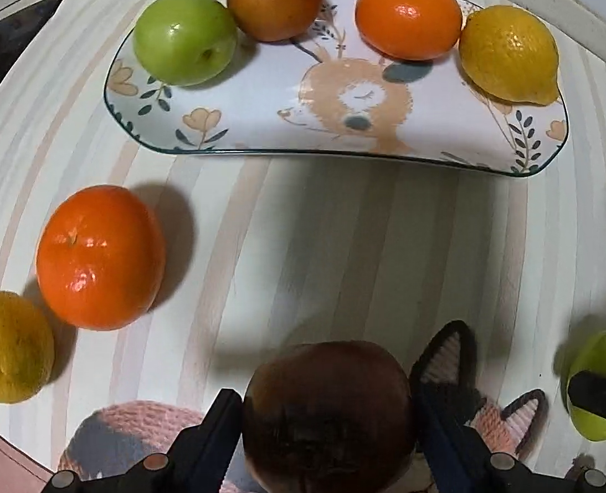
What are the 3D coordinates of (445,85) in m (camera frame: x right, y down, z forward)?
(0.085, -0.104, 0.182)

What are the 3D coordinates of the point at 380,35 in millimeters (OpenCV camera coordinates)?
(40, -120, 162)

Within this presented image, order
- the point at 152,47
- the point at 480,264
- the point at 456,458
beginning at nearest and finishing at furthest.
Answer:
the point at 456,458 < the point at 152,47 < the point at 480,264

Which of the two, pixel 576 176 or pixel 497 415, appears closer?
pixel 497 415

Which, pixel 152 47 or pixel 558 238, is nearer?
pixel 152 47

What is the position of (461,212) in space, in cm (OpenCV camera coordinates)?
(8.4, -2.1, 16.9)

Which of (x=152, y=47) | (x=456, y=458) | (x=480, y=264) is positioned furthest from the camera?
(x=480, y=264)

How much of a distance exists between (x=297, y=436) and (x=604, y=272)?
0.732 feet

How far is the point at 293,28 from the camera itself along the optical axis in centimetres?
16.8

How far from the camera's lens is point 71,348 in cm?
15.0

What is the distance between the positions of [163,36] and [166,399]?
0.584 feet

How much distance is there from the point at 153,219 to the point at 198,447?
0.320 feet

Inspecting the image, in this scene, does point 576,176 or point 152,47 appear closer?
point 152,47

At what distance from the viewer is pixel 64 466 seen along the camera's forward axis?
0.434 ft

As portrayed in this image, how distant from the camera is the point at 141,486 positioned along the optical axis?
0.055 m

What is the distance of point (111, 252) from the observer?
0.384 feet

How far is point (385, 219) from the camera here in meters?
0.167

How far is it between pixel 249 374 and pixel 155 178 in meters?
0.114

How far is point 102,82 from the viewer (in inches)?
7.63

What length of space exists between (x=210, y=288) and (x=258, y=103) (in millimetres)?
101

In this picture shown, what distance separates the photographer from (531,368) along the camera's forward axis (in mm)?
148

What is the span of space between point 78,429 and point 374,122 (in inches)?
9.20

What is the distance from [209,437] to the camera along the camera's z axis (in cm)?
7.8
